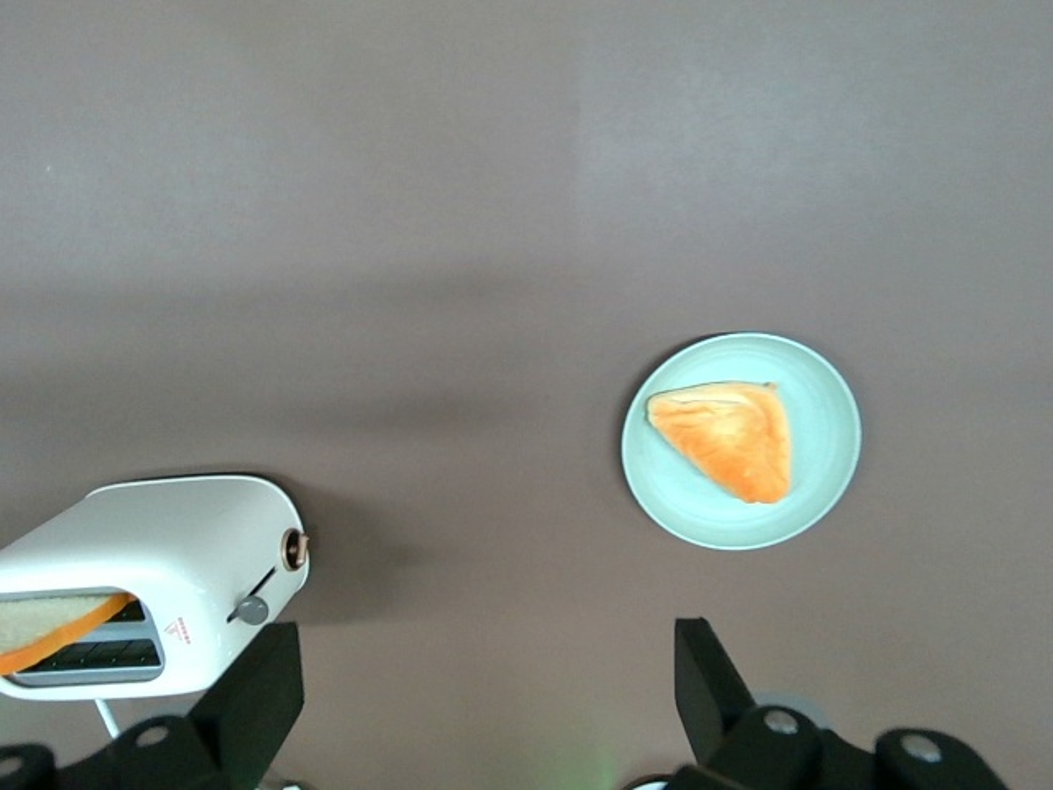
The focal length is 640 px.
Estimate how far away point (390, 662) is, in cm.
66.7
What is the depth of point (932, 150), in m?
0.485
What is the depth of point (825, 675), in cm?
62.8
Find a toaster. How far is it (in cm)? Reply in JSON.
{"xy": [166, 535], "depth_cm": 50.1}
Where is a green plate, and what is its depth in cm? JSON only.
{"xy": [823, 478], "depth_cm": 55.4}
